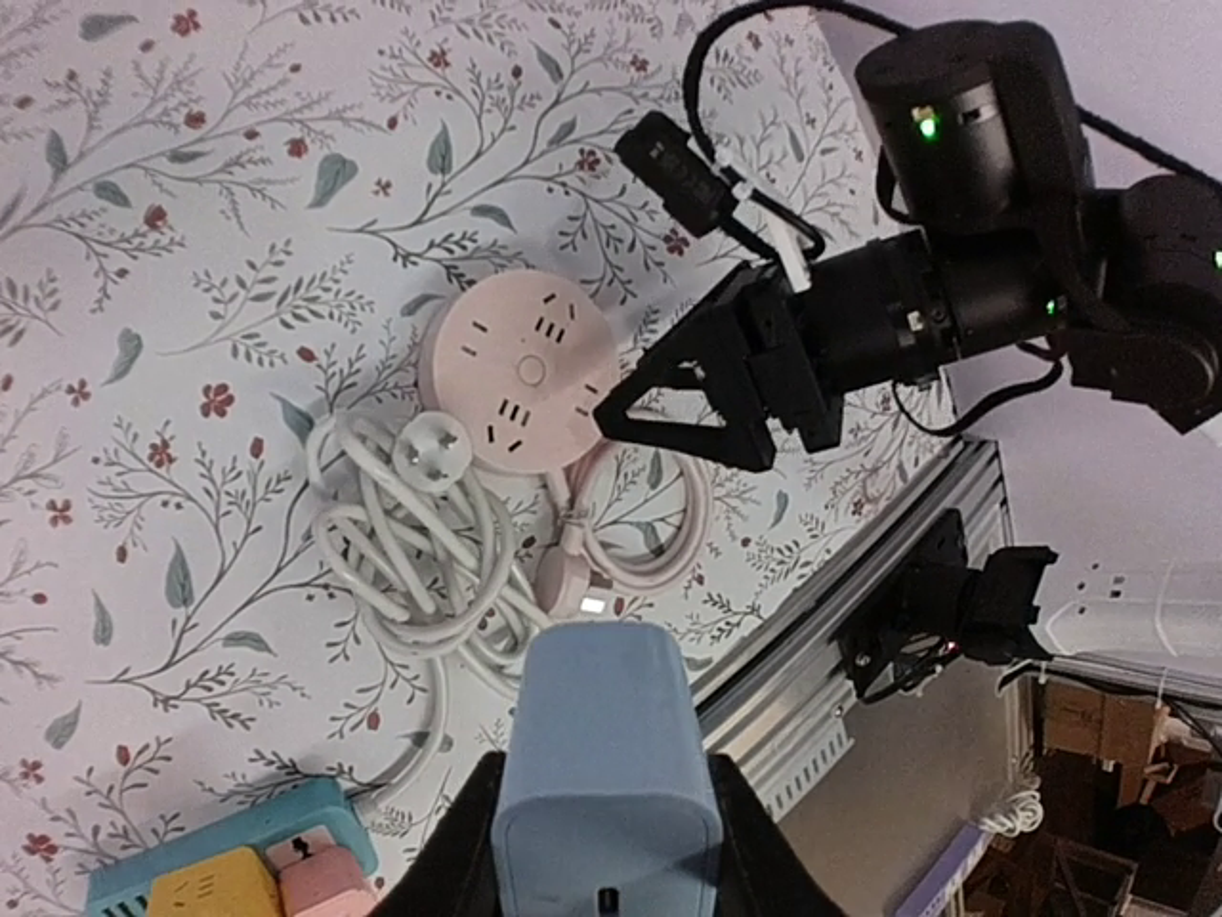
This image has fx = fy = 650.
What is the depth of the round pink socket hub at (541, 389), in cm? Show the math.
Actual size ~ 9.8 cm
Edge pixels: (461, 298), (591, 445)
Size in the image = sqrt((591 - 461)**2 + (445 - 298)**2) = 196 px
Distance = focal length * actual size / size in the image = 650 * 9.8 / 196 = 32.5 cm
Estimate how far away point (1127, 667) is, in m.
0.557
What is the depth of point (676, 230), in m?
0.392
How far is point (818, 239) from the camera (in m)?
0.246
